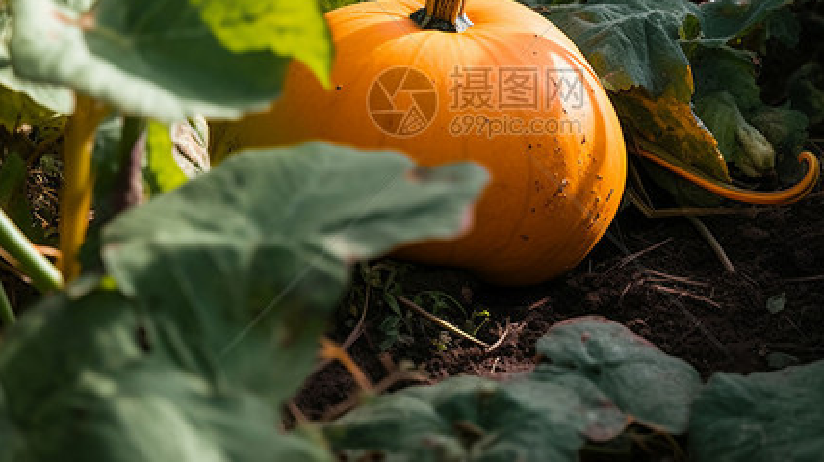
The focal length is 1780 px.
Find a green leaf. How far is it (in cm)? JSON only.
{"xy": [272, 251], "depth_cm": 92.0}
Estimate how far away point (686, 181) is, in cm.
142.1
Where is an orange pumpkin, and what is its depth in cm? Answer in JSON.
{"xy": [470, 114], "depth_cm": 128.7}
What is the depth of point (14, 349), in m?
0.930
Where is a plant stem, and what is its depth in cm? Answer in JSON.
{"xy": [77, 181], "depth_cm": 101.6}
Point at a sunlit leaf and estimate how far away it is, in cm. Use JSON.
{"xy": [624, 370], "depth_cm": 111.5}
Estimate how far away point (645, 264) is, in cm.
136.4
